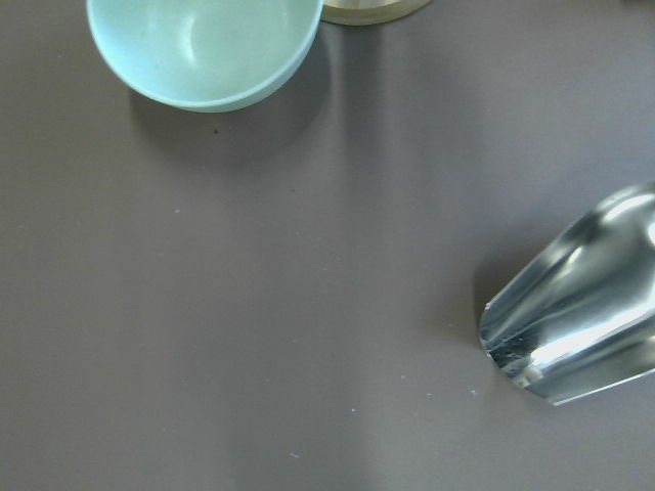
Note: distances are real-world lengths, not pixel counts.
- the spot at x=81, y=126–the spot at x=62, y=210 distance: 5.8 cm
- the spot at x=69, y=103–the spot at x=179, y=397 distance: 21.2 cm
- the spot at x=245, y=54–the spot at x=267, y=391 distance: 21.8 cm
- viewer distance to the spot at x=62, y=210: 31.9 cm
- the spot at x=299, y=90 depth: 31.0 cm
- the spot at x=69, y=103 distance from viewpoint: 32.2 cm
